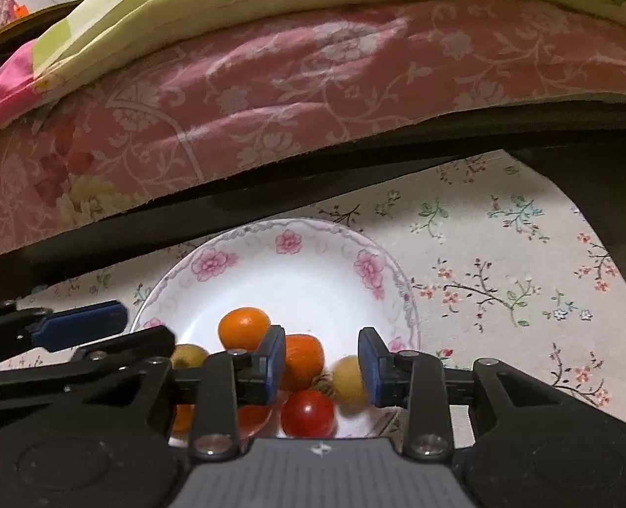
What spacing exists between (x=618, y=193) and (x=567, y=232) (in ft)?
0.472

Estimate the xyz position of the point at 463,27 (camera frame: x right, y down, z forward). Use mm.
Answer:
(105, -159, 206)

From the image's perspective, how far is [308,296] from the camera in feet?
0.789

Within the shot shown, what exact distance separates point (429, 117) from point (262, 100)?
11.9 centimetres

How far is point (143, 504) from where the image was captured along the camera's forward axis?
36 millimetres

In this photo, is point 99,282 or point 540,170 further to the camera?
point 99,282

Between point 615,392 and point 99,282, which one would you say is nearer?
point 615,392

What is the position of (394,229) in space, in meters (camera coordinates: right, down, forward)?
(0.061, -0.019, 0.272)

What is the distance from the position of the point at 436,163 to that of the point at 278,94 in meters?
0.128

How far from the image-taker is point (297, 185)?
274mm

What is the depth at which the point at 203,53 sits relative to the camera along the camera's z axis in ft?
0.755

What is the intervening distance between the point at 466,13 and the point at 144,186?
0.278m

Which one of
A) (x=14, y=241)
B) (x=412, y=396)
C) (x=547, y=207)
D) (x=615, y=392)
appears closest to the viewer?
(x=412, y=396)

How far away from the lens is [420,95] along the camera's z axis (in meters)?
0.232

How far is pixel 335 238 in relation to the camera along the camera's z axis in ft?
0.789

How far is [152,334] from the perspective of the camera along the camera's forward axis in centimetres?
14.9

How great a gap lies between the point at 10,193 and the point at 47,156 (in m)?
0.078

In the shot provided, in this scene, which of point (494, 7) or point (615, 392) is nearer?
point (615, 392)

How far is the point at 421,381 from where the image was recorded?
0.086 metres

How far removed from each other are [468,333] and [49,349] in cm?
22.9

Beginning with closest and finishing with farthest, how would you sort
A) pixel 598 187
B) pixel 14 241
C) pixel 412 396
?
1. pixel 412 396
2. pixel 598 187
3. pixel 14 241

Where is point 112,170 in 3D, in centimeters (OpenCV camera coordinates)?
(-16.4, -6.8, 26.3)

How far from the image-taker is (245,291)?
25.5cm
